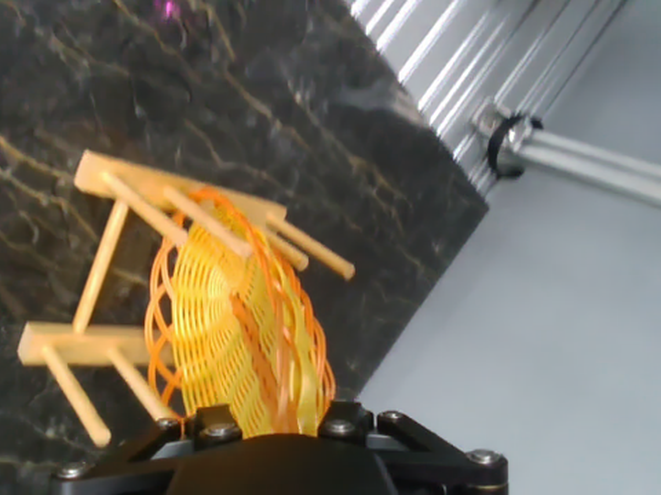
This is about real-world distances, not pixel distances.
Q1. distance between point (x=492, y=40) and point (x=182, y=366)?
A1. Around 15.4 inches.

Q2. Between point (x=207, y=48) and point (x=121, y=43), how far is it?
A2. Around 2.2 inches.

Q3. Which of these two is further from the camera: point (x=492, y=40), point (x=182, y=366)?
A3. Point (x=492, y=40).

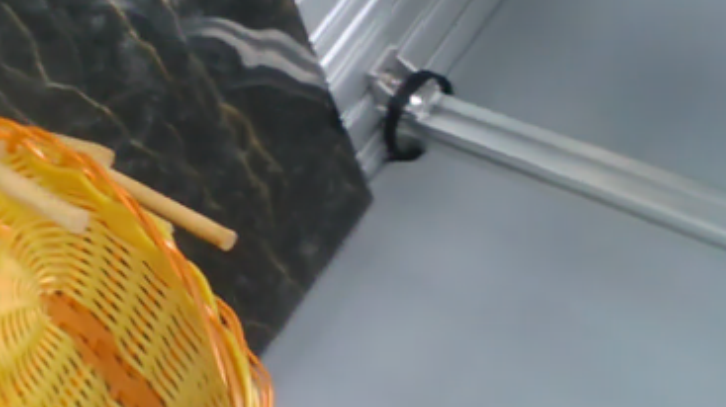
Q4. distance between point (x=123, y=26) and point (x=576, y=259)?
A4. Around 20.8 inches.

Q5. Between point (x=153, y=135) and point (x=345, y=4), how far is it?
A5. Around 7.0 inches.

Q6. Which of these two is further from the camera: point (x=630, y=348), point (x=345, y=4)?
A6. Point (x=630, y=348).

